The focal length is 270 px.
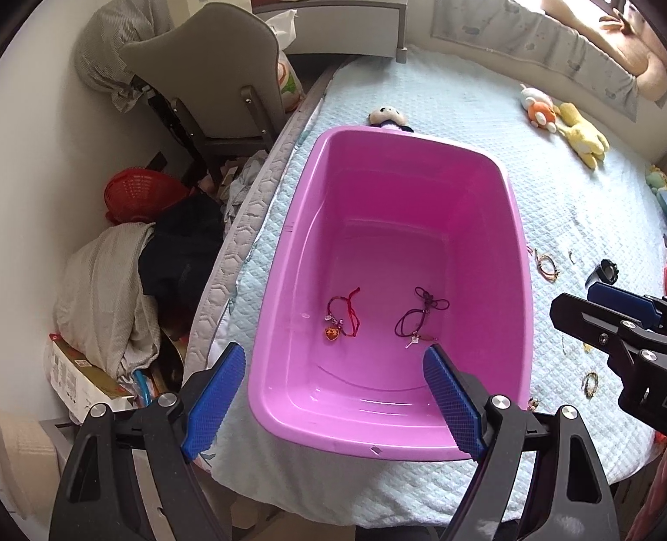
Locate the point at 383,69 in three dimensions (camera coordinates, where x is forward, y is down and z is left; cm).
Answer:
(69.3, -67.0, -16.3)

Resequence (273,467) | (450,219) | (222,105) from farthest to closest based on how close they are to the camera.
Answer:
(222,105)
(450,219)
(273,467)

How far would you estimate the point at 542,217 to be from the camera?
0.46 metres

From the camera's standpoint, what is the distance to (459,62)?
0.76 metres

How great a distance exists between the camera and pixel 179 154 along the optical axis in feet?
3.66

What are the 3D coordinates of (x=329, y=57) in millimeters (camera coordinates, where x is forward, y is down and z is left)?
(732, -767, 15)

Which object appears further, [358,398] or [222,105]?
[222,105]

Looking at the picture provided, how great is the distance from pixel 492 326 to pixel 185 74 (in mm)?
849

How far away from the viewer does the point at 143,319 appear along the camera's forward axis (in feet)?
1.97

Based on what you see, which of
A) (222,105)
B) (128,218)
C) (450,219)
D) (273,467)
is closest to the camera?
(273,467)

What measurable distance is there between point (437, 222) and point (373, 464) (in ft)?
1.33

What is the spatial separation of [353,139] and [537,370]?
1.585 ft

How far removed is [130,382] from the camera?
57.6 centimetres

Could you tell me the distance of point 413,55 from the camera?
2.485 feet

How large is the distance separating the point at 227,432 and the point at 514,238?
0.47 m

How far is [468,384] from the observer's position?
0.08m

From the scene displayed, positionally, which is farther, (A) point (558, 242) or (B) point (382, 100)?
(B) point (382, 100)

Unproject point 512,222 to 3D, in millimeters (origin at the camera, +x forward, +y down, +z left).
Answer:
(251, -56, -204)

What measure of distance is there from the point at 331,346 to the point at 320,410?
4.98 inches

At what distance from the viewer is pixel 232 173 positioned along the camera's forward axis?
34.31 inches

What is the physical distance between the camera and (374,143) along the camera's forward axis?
32.2 centimetres

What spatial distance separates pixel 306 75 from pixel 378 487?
1.17 m

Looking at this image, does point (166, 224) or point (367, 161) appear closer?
point (367, 161)
